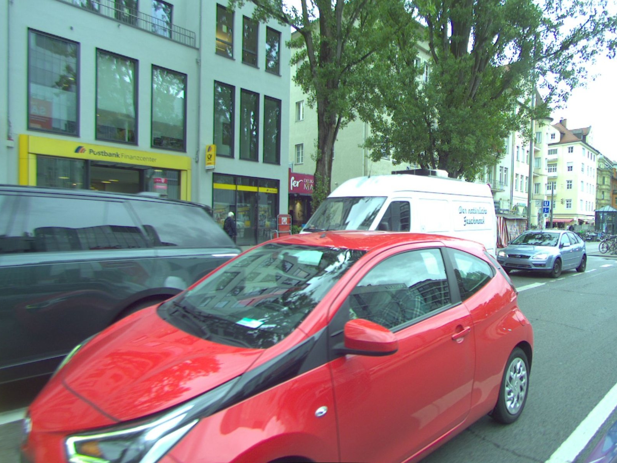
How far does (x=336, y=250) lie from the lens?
8.25 feet

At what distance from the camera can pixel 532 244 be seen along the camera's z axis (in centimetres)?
1206

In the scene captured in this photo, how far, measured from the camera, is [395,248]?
6499 millimetres

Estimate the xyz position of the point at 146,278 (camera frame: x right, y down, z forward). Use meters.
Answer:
(-1.48, 0.41, 3.58)

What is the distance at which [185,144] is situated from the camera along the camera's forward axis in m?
17.9

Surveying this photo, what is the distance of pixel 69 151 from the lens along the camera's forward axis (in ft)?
48.7

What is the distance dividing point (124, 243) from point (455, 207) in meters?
6.41

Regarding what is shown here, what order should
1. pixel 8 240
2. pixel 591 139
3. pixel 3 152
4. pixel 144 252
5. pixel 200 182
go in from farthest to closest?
1. pixel 591 139
2. pixel 200 182
3. pixel 3 152
4. pixel 144 252
5. pixel 8 240

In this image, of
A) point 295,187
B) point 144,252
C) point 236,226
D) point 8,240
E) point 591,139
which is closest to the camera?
point 8,240

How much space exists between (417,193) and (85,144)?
44.9ft

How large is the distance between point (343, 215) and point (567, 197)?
8349cm

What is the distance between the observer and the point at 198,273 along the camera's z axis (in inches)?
153

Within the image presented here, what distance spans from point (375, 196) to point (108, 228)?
14.5 feet

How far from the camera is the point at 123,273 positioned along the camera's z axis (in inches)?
137

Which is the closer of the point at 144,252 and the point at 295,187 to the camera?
the point at 144,252

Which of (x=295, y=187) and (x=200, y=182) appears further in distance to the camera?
(x=295, y=187)

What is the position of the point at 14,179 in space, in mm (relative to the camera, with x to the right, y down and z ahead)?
(-10365, -1758, 13956)

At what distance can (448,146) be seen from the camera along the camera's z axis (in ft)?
52.1

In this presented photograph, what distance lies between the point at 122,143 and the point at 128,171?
76.1 inches

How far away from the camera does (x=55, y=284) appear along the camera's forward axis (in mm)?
3164

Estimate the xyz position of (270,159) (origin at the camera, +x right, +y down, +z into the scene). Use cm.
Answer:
(-218, -404, 2250)

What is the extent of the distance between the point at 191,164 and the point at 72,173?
4.84 metres
